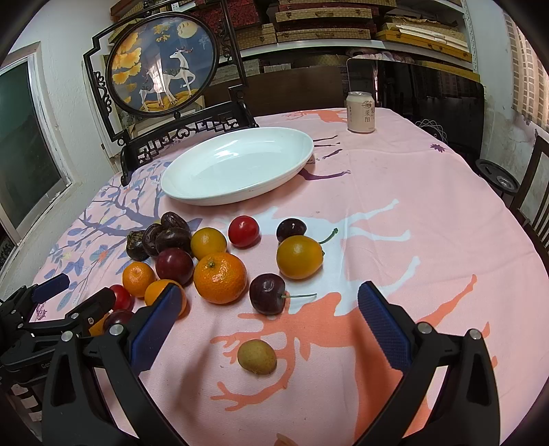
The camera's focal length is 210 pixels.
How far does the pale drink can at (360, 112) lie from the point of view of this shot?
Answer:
around 37.2cm
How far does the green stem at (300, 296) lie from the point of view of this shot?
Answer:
around 16.2cm
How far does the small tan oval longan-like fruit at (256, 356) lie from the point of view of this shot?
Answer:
around 11.5cm
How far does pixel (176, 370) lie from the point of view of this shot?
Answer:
around 12.2cm
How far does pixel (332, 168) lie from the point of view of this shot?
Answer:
around 29.9cm
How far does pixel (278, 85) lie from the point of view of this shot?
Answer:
around 101.3cm
